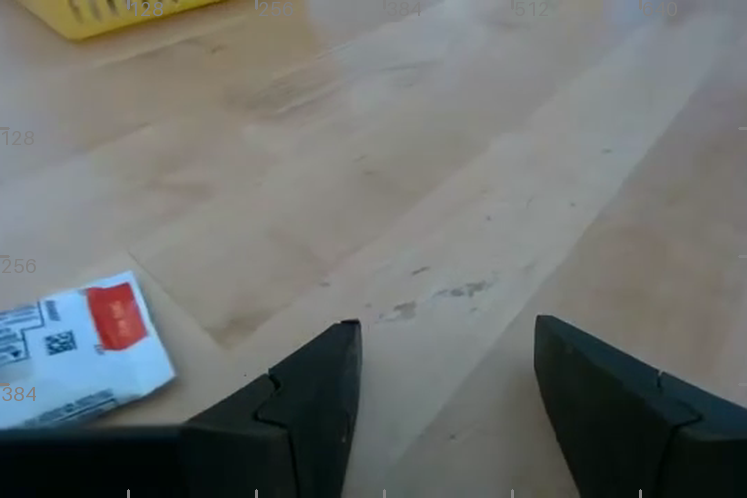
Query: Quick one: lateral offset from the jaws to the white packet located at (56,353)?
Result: left 9.1 cm
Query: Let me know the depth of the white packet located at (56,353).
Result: 10.3 cm
